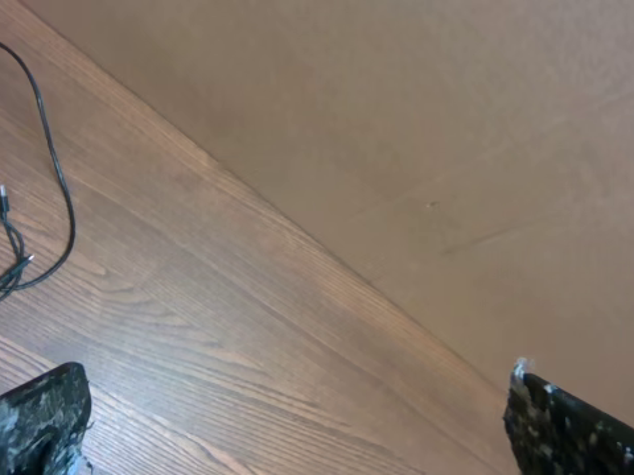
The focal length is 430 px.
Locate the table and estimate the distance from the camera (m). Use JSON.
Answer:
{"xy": [185, 331], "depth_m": 0.572}

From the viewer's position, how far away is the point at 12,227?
48.3 centimetres

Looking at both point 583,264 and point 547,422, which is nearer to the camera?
point 547,422

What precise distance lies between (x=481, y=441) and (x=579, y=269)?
0.444m

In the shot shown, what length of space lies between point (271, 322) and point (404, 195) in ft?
0.917

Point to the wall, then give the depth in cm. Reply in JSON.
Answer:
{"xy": [474, 132], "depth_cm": 52.8}

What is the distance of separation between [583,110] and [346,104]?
0.266m

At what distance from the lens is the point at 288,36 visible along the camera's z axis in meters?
0.508

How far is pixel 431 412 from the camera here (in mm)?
819

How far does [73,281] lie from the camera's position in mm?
506

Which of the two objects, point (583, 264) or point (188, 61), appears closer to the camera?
point (188, 61)

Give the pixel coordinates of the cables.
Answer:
[3,202]

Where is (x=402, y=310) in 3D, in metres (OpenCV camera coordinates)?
(0.170, 0.147, 0.865)

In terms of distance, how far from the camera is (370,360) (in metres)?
0.765

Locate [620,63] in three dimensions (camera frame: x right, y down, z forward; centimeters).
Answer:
(29.5, -16.9, 42.4)

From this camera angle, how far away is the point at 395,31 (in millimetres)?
466

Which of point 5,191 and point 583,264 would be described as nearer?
point 5,191

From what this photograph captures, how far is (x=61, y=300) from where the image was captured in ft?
1.611

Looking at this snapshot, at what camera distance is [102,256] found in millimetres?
536

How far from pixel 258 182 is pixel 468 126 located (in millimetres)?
341
